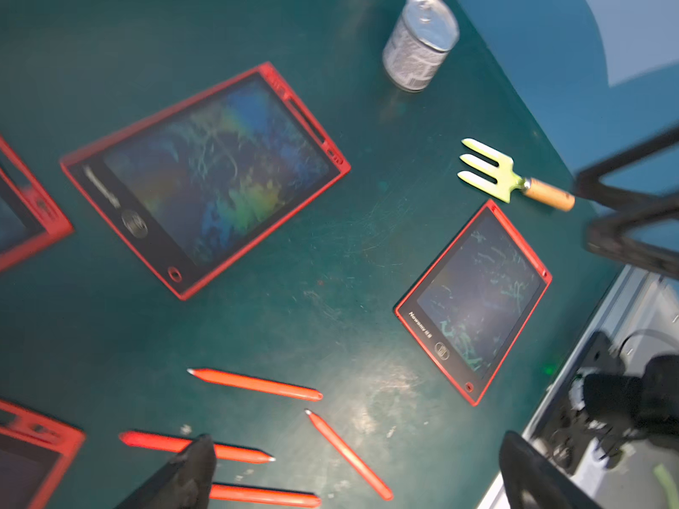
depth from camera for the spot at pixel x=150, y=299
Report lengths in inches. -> Depth: 9.7 in.
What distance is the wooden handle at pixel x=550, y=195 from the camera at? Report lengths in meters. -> Somewhere near 0.412 m.
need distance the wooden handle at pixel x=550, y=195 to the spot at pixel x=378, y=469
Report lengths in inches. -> Approximately 16.5 in.
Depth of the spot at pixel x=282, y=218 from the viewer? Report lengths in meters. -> It's about 0.299 m away.
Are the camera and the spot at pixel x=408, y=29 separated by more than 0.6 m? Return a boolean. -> false
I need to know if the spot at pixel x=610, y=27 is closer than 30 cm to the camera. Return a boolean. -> false
